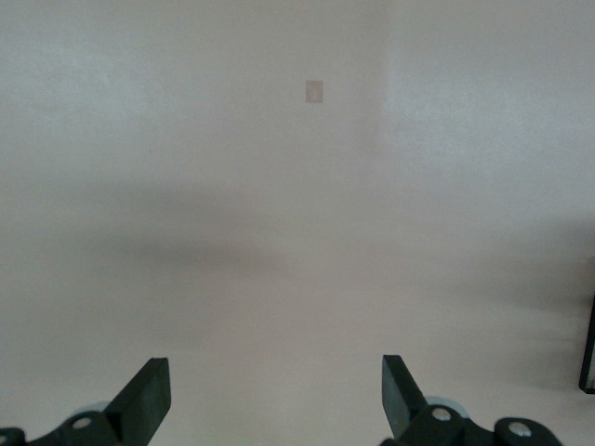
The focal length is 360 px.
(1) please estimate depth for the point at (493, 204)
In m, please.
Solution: 0.527
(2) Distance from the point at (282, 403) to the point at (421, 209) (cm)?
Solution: 39.4
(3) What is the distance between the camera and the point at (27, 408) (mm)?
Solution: 624
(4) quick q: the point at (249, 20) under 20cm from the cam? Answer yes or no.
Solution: No.
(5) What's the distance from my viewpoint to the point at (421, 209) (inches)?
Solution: 20.9
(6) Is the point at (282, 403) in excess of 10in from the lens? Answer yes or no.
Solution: Yes.
